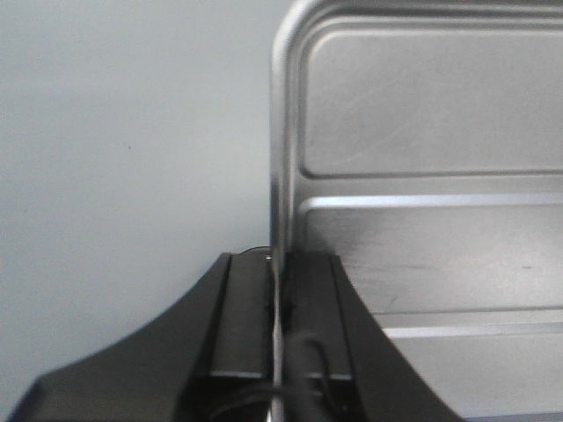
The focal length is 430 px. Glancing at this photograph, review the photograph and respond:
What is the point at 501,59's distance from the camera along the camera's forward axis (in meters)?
0.109

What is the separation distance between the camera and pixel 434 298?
0.470 feet

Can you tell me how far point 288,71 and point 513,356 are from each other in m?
0.127

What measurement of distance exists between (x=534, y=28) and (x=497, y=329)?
0.316ft

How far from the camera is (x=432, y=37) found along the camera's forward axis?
0.105 m

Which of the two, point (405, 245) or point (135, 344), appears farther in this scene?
point (405, 245)

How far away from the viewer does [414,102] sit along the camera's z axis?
111 mm

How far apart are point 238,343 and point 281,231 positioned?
4.2cm

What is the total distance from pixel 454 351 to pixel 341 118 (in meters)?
0.095

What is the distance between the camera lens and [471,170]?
11.9 centimetres

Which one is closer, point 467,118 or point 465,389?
point 467,118

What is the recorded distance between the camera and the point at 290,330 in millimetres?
92

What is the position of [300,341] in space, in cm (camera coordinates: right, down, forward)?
(0.6, 2.9, 8.5)

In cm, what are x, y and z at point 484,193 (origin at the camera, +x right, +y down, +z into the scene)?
(6.2, 0.1, 12.8)

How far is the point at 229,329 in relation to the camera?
82mm

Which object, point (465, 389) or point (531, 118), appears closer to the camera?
point (531, 118)

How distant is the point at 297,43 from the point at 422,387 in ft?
0.250

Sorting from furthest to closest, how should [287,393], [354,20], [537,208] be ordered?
[537,208] > [354,20] > [287,393]

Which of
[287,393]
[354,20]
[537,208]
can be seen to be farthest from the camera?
[537,208]

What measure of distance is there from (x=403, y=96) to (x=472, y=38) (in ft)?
0.069

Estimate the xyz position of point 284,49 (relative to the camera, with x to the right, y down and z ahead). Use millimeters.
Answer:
(3, -33, 102)

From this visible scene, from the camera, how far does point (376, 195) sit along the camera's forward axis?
120mm

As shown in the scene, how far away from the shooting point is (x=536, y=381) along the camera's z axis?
15.6cm
